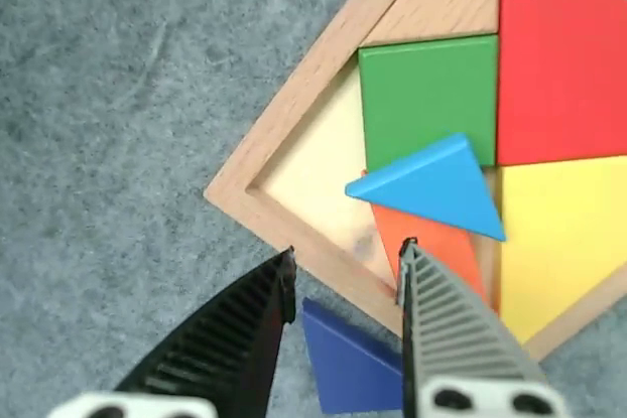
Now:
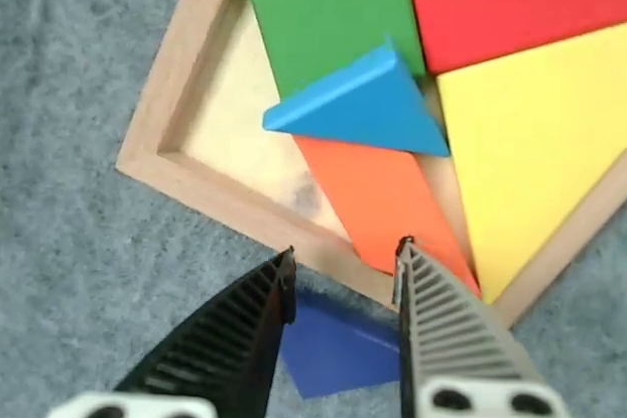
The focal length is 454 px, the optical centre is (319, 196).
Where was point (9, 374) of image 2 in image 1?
[47, 356]
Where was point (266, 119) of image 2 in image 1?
[353, 181]
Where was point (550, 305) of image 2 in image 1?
[549, 363]
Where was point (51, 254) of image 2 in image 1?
[118, 257]
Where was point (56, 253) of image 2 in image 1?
[123, 257]
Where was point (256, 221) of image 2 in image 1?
[318, 258]
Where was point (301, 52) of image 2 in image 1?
[394, 130]
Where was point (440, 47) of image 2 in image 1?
[511, 145]
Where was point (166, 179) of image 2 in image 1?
[248, 213]
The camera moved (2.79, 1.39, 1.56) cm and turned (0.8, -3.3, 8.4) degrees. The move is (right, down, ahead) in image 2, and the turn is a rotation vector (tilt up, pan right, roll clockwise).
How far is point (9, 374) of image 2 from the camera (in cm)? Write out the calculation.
Same point in image 1: (47, 356)
Lens distortion: small
Without the rotation = (47, 356) rotated by (-0.8, 3.3, -8.4) degrees = (106, 393)
Shift in x = 106 − 9 = 97 px
Pixels from centre = 106 − 319 = -213 px
Depth = (focal length × move right − pixels from centre × move ahead) ÷ shift = (454 × 2.79 − (-213) × 1.56) ÷ 97 = (1266.66 − (-332.28)) ÷ 97 = 1598.94 ÷ 97 = 16.5 cm
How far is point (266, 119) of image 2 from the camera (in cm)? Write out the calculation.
Same point in image 1: (353, 181)
Lens distortion: small
Without the rotation = (353, 181) rotated by (-0.8, 3.3, -8.4) degrees = (377, 181)
Shift in x = 377 − 266 = 111 px
Pixels from centre = 377 − 319 = 58 px
Depth = (focal length × move right − pixels from centre × move ahead) ÷ shift = (454 × 2.79 − 58 × 1.56) ÷ 111 = (1266.66 − 90.48) ÷ 111 = 1176.18 ÷ 111 = 10.6 cm
